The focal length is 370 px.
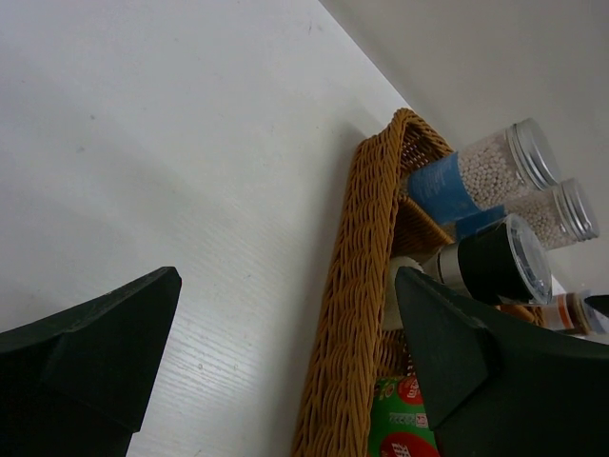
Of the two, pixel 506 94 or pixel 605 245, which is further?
pixel 605 245

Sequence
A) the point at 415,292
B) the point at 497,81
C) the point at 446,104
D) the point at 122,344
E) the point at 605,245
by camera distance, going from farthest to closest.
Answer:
1. the point at 605,245
2. the point at 446,104
3. the point at 497,81
4. the point at 415,292
5. the point at 122,344

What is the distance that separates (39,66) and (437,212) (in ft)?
1.021

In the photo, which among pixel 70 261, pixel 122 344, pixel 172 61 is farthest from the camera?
pixel 172 61

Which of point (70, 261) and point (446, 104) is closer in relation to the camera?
point (70, 261)

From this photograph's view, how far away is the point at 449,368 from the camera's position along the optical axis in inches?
3.85

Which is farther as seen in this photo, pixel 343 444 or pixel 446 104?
pixel 446 104

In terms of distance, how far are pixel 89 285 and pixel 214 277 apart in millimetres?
74

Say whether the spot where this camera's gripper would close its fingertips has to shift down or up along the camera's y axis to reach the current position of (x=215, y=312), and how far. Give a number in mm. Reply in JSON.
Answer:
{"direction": "down", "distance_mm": 34}

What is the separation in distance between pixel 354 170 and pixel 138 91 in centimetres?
20.6

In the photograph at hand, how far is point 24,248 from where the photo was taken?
0.181m

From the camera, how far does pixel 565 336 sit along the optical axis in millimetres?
78

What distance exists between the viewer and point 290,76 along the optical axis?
366 millimetres

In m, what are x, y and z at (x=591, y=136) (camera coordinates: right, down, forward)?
(0.421, -0.139, 0.526)

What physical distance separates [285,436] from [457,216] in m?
0.229

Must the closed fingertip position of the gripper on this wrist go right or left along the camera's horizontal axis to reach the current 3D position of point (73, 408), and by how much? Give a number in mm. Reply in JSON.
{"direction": "left", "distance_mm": 45}

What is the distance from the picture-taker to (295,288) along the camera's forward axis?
28.8cm

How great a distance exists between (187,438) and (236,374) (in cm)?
4.5

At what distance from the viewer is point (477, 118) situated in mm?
554

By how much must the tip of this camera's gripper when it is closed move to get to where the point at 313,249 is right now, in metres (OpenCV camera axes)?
(0.018, -0.003, 0.164)

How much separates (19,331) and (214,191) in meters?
0.190

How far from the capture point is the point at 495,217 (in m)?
0.338

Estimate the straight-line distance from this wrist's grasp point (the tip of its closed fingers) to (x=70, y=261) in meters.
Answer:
0.122

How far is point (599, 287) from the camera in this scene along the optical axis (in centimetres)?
76.6

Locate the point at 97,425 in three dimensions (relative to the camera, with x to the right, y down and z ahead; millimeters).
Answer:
(-50, 47, 91)

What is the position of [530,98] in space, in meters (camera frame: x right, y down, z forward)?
(0.323, -0.187, 0.508)

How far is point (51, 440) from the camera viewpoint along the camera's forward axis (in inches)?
3.02
